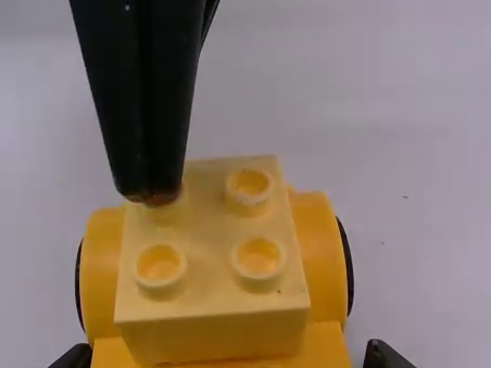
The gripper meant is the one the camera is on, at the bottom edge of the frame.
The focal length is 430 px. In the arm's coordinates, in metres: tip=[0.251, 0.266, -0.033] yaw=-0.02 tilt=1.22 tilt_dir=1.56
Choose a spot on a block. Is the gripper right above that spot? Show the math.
Block: pixel (212, 328)
Spot straight below the gripper: (229, 367)
Offset right in the image ≈ -0.002 m
Offset up in the image ≈ -0.003 m
Image right, in the arm's axes = (cos(yaw), sin(yaw)) = (cos(-0.02), sin(-0.02)) = (1.000, -0.020)
Image up, in the arm's axes = (-sin(yaw), cos(yaw)) = (0.020, 1.000)
Move = offset right · image right + offset up · image up = -0.002 · (1.000, -0.020) + (-0.003) · (0.020, 1.000) = (-0.002, -0.003) m
New position = tip + move = (0.251, 0.266) + (-0.002, -0.003) = (0.249, 0.263) m
Distance to move = √((-0.002)² + (-0.003)²) = 0.004 m
Lined up (within 0.02 m)? 0.004 < 0.02, so yes
